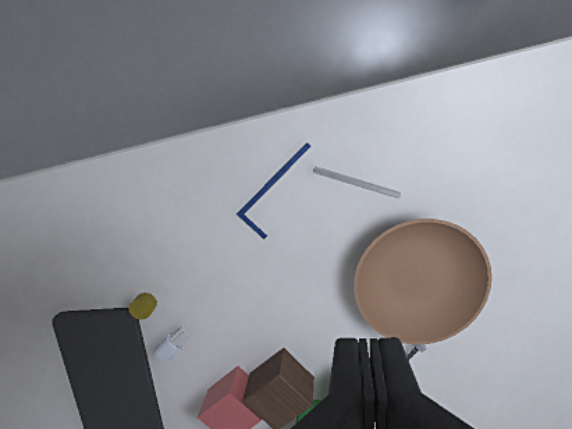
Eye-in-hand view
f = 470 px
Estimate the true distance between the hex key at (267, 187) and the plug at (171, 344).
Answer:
16.7 cm.
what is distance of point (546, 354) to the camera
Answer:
40.8 cm.
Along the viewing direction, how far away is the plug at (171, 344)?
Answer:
42.2 cm.
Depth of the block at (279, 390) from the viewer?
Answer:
39.3 cm.
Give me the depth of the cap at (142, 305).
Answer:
41.3 cm.
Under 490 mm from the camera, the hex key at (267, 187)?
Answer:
Yes.
